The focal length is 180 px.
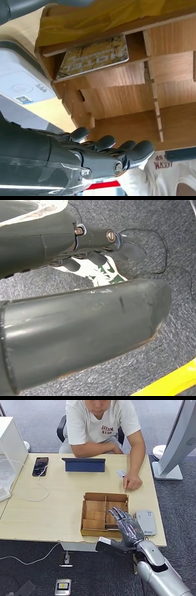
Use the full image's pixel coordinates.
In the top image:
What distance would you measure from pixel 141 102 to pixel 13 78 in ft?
0.623

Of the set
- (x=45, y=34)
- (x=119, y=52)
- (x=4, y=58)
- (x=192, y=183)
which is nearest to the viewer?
(x=119, y=52)

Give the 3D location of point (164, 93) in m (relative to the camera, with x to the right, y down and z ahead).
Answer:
(0.091, -0.006, 0.237)

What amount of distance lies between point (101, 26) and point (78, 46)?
0.028m

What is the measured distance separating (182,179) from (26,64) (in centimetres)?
73.6

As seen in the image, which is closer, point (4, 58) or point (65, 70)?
point (65, 70)

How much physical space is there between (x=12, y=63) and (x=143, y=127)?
20.0 cm

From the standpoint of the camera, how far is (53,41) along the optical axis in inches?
6.57

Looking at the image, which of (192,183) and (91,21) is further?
(192,183)

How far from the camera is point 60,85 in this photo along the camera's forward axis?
0.642ft

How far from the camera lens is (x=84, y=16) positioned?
175mm

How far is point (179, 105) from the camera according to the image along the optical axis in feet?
0.818

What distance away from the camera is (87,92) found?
0.804 feet

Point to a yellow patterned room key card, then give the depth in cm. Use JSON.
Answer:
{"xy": [93, 56], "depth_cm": 13.4}

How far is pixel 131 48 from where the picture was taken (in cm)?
17.0

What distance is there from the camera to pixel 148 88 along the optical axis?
0.231 meters

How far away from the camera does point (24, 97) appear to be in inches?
12.27

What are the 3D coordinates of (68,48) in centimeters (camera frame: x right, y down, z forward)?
(-2.6, -4.4, 15.8)
